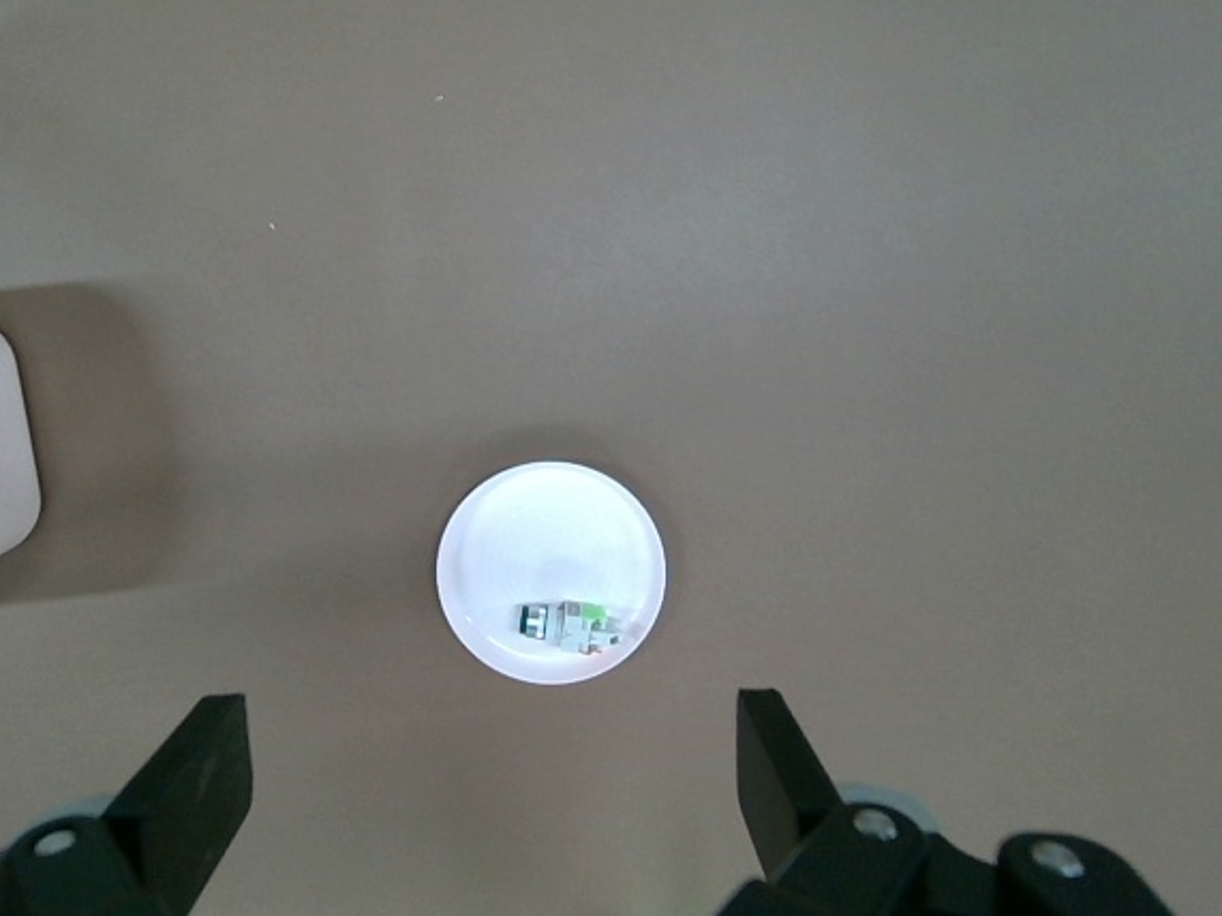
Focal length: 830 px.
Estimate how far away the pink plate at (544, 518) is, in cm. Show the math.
True span ≈ 18.7 cm
Edge pixels: (435, 573), (666, 573)
Span in pixels = 666 − 435 = 231 px
Depth = focal length × true span ÷ span in pixels = 830 × 18.7 ÷ 231 = 67.2 cm
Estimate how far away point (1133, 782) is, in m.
0.69
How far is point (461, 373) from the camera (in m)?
0.67
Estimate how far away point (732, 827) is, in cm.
70.4
